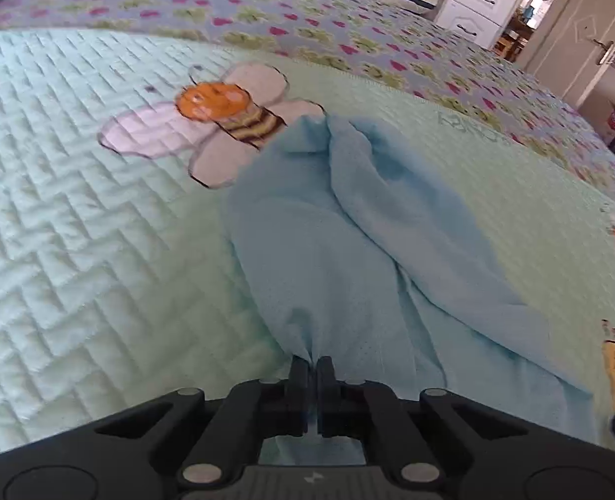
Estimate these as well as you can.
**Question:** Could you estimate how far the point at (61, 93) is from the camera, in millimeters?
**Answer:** Roughly 242 millimeters.

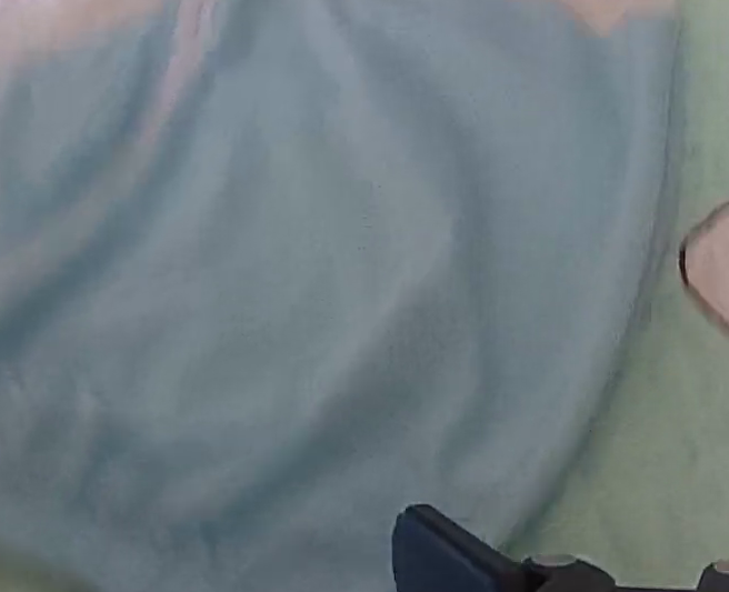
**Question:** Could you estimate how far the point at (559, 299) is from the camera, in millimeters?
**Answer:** Roughly 219 millimeters.

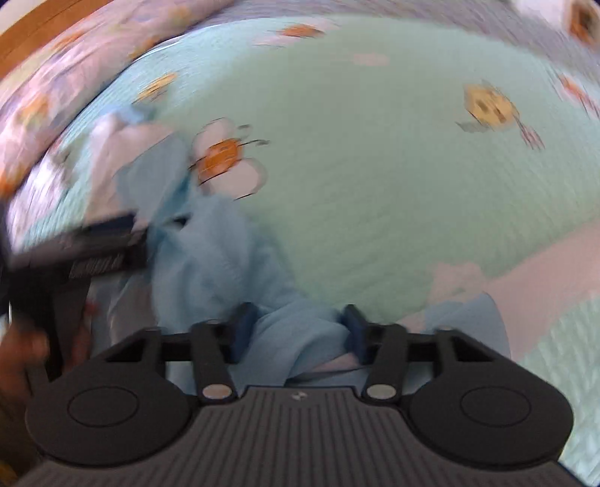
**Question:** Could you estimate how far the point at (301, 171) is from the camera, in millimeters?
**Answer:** Roughly 244 millimeters.

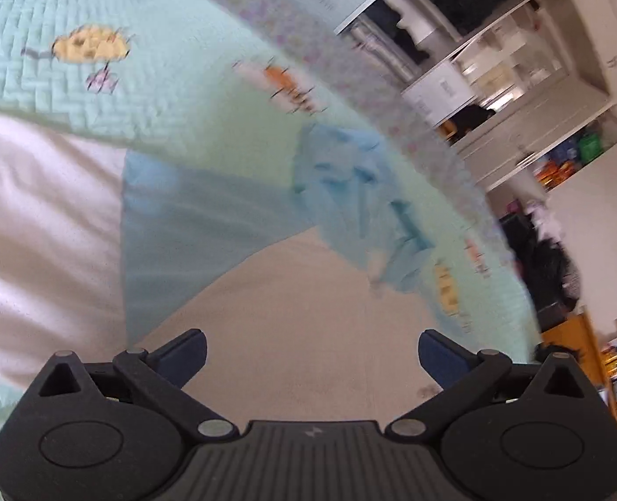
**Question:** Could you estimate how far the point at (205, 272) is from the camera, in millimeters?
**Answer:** Roughly 213 millimeters.

